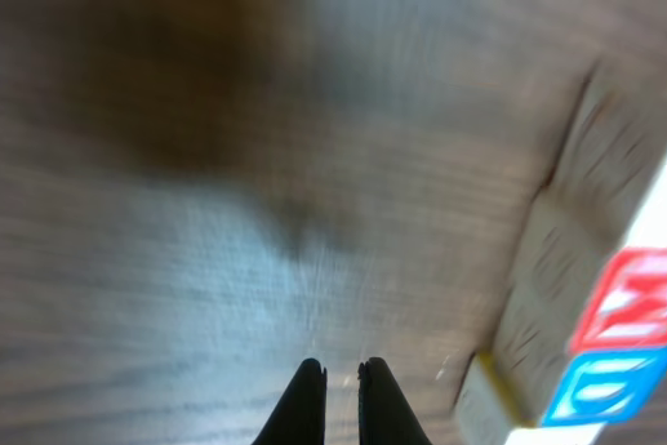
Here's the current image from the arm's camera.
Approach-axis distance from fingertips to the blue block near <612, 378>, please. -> Still 1.0 cm.
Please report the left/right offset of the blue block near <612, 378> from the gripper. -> Maybe 7.2 cm right.
